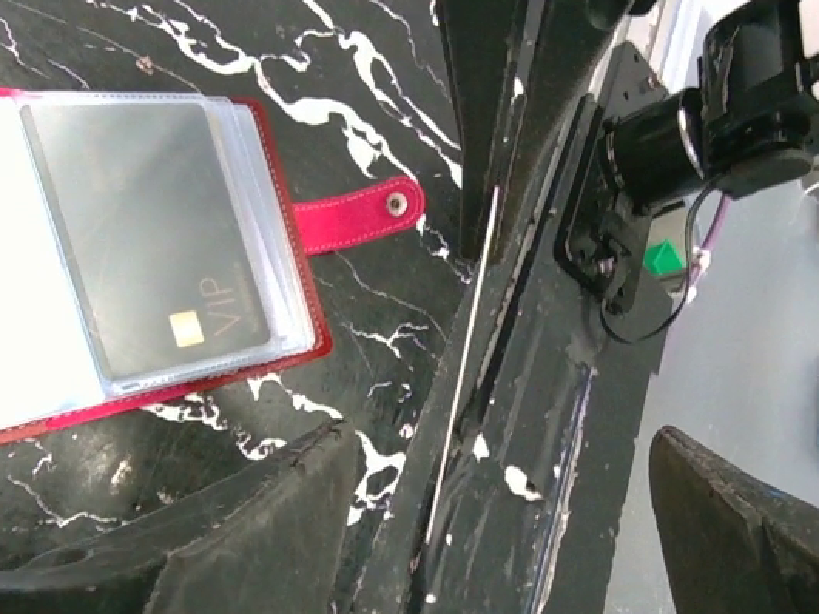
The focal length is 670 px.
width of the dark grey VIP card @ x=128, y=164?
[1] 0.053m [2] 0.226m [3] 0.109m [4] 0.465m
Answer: [1] 0.053m
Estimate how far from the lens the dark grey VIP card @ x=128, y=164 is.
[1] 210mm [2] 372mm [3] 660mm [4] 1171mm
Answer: [1] 210mm
